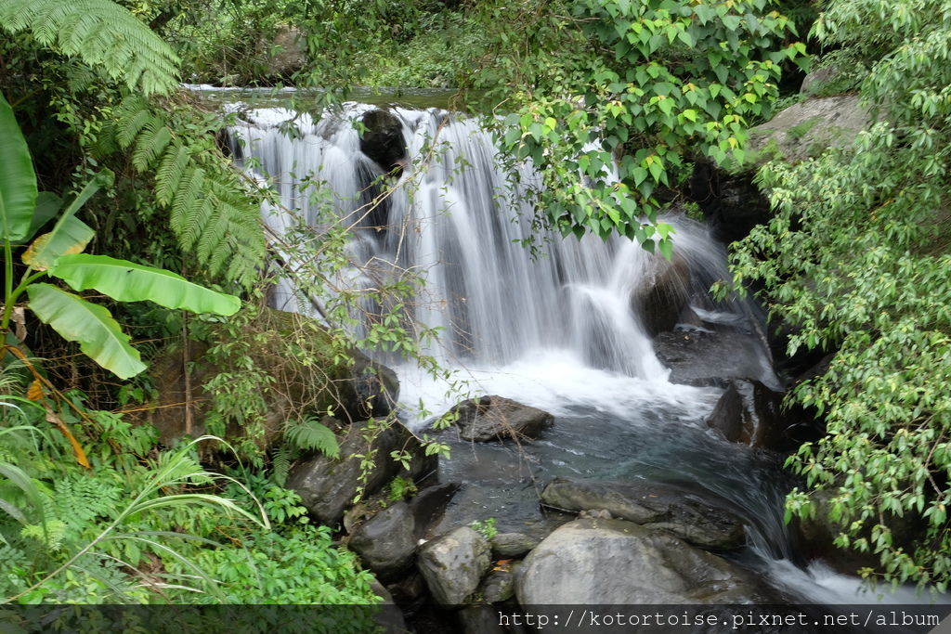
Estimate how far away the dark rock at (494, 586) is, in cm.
541.8
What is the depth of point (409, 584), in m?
5.551
